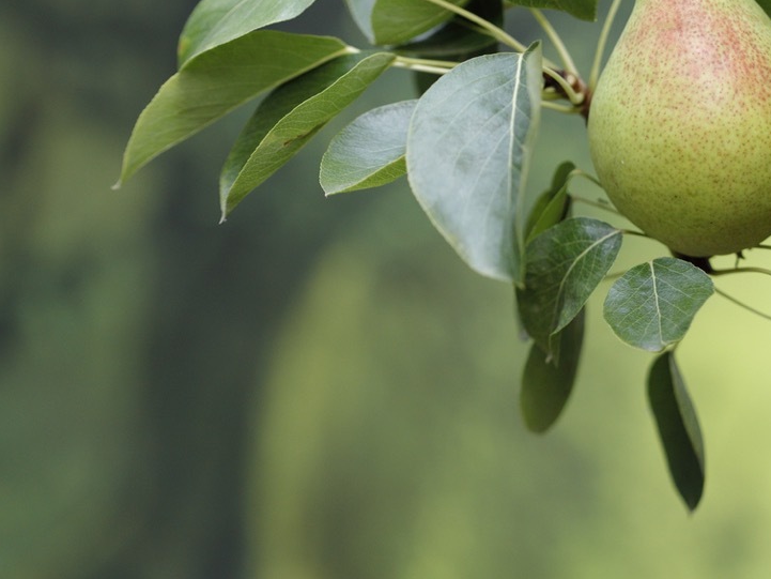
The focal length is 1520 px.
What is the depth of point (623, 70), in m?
0.432
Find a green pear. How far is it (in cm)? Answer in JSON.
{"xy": [705, 110], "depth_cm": 41.0}
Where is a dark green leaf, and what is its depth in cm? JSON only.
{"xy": [479, 157], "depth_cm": 39.7}
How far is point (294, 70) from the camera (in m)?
0.506
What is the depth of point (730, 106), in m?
0.412
